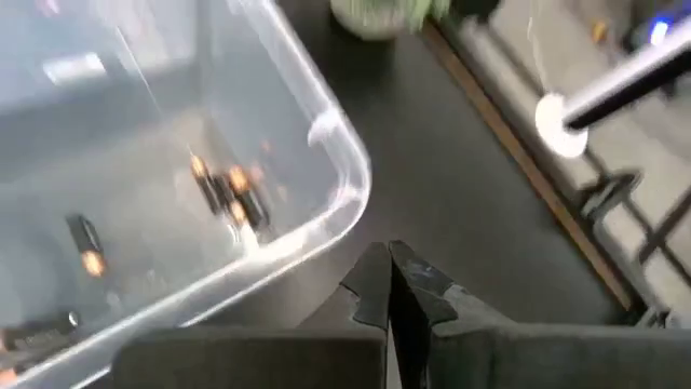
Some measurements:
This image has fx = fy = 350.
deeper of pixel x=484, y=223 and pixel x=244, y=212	Pixel x=484, y=223
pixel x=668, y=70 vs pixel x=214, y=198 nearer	Pixel x=214, y=198
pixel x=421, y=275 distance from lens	8.0 centimeters
